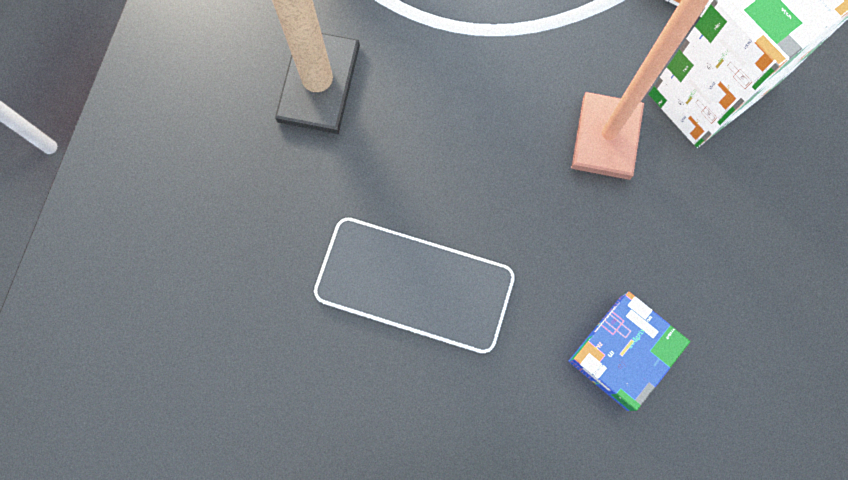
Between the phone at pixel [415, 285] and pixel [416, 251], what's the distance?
~2.9cm.
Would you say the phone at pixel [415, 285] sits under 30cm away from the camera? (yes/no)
No.
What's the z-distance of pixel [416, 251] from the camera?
~66.1cm.
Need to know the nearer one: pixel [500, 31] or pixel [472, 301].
Pixel [500, 31].
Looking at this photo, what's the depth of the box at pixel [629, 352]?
~62.1cm.
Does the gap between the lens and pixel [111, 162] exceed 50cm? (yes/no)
Yes.
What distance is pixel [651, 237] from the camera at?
~67.2cm.
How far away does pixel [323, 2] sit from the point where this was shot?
~72.2cm.
